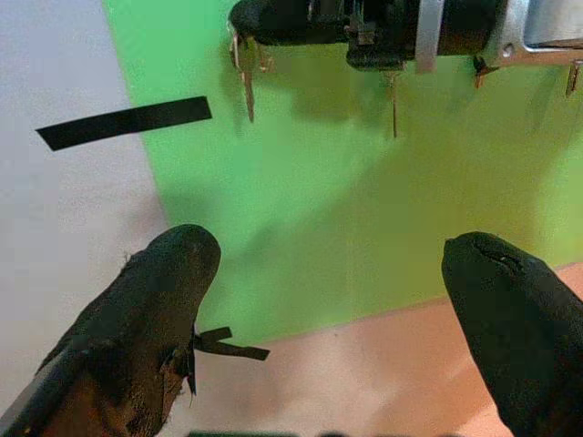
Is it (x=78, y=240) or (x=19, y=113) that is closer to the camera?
(x=19, y=113)

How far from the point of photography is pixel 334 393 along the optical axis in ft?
1.490

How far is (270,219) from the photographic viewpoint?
0.321 meters

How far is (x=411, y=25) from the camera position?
16.8 cm

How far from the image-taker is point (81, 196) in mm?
272

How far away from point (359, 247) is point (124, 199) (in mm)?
212

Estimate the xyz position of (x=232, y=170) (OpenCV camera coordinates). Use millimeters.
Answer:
(-49, -38, 292)

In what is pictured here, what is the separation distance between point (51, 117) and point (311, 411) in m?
0.412

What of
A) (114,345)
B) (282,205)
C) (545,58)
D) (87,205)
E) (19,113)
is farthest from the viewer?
(282,205)

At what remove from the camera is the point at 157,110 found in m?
0.259

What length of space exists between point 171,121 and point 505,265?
242mm

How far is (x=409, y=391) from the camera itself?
49.6cm

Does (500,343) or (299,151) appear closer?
(500,343)

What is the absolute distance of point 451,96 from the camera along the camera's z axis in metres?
0.314

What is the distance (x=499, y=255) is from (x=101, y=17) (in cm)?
25.6

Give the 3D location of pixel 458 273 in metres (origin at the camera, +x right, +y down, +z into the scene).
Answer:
(0.041, 0.014, 0.093)

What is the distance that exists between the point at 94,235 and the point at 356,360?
312 mm

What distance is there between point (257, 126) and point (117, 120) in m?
0.098

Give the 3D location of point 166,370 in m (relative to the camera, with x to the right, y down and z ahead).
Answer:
(-0.025, 0.029, 0.072)

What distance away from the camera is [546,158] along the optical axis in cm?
37.8

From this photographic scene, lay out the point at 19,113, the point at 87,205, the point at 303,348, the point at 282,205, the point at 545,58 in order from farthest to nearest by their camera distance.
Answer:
the point at 303,348 > the point at 282,205 > the point at 87,205 > the point at 19,113 > the point at 545,58

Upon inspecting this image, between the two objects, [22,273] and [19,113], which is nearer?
[19,113]

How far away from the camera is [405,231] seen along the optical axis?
14.52 inches
